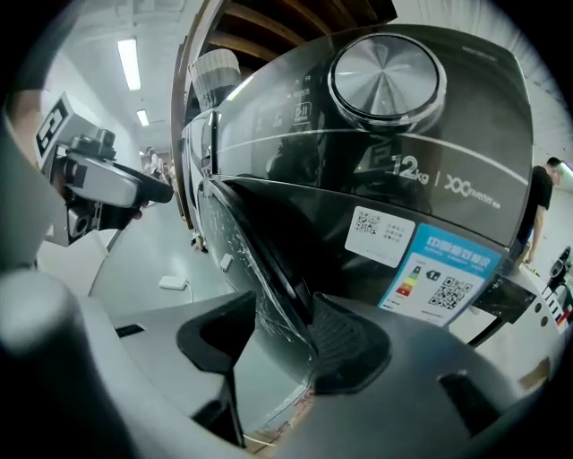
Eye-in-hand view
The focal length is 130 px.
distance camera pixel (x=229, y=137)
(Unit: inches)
The depth is 6.9 in.

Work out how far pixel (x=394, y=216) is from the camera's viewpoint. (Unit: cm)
6.9 cm, roughly.

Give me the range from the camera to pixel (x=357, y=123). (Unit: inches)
2.5 in.

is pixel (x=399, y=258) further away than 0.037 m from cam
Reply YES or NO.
YES.

